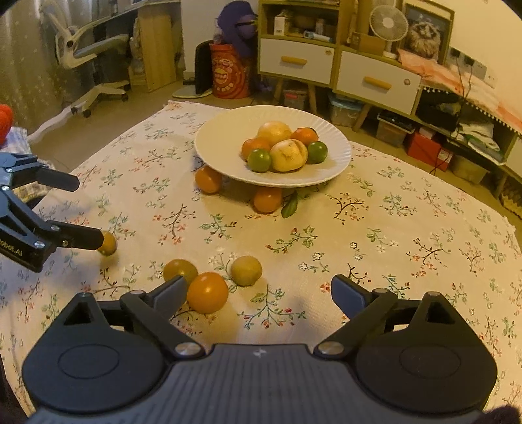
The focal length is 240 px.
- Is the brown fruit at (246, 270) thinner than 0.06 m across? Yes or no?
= yes
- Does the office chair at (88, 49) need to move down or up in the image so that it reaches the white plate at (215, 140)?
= down
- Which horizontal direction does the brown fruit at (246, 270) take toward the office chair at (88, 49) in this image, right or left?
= left
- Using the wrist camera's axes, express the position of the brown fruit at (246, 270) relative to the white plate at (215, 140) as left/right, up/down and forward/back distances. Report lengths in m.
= right: 0.050, down: 0.153, back: 0.115
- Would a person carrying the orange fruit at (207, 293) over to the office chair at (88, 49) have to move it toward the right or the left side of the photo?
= left
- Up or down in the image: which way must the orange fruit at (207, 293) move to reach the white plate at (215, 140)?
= up
